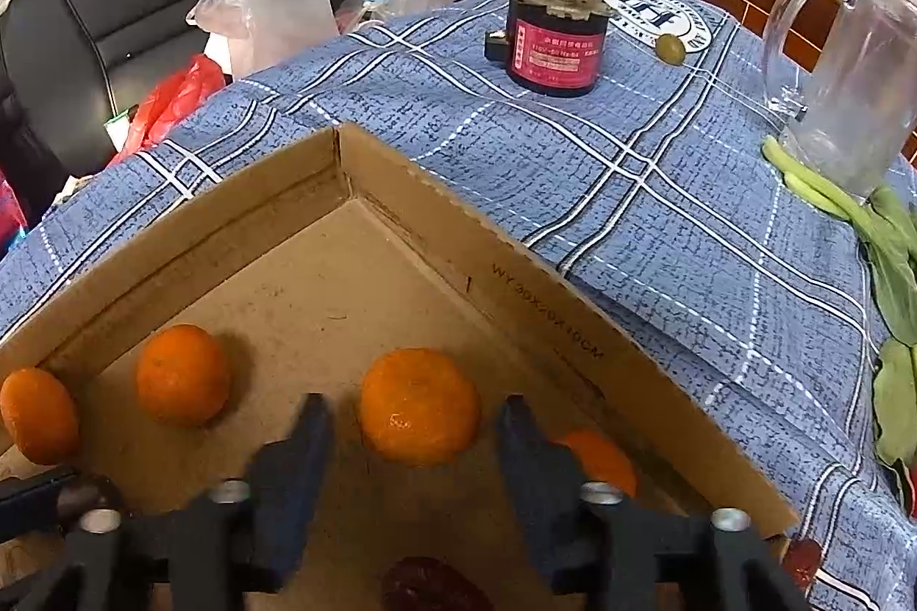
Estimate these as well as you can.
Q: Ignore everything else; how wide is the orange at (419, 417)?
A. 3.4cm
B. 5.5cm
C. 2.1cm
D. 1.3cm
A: A
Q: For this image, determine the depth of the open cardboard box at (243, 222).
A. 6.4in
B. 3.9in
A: A
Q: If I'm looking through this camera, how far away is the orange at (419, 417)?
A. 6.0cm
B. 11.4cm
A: B
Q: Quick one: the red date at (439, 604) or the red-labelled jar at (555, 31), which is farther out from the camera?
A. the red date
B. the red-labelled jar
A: B
